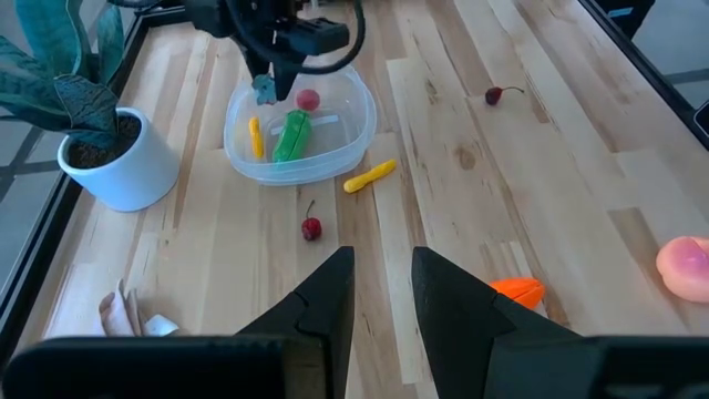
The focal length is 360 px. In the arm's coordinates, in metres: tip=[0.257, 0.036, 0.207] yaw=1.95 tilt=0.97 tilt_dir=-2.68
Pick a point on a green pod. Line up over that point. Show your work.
Green pod: pixel (291, 144)
Going straight down, the gripper lands at: (403, 385)
Error right in the image: about -0.115 m
Error up in the image: about 0.258 m
Image right, in the arm's axes = (cos(yaw), sin(yaw)) = (cos(1.95), sin(1.95)) = (-0.370, 0.929)
Image up, in the arm's axes = (-sin(yaw), cos(yaw)) = (-0.929, -0.370)
Move = error right * image right + error up * image up = -0.115 * (-0.370, 0.929) + 0.258 * (-0.929, -0.370) = (-0.197, -0.202) m
Target = tip + move = (0.257, 0.036) + (-0.197, -0.202) = (0.060, -0.166) m
Distance to move = sqrt((-0.197)^2 + (-0.202)^2) = 0.282 m
Lined up to begin with (within 0.02 m)? 0.282 >= 0.02, so no
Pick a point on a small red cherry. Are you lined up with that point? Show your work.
Small red cherry: pixel (311, 227)
Going straight down, the gripper lands at: (403, 385)
Error right in the image: about -0.083 m
Error up in the image: about 0.144 m
Image right, in the arm's axes = (cos(yaw), sin(yaw)) = (cos(1.95), sin(1.95)) = (-0.370, 0.929)
Image up, in the arm's axes = (-sin(yaw), cos(yaw)) = (-0.929, -0.370)
Move = error right * image right + error up * image up = -0.083 * (-0.370, 0.929) + 0.144 * (-0.929, -0.370) = (-0.103, -0.130) m
Target = tip + move = (0.257, 0.036) + (-0.103, -0.130) = (0.154, -0.094) m
Distance to move = sqrt((-0.103)^2 + (-0.130)^2) = 0.166 m
Lined up (within 0.02 m)? 0.166 >= 0.02, so no
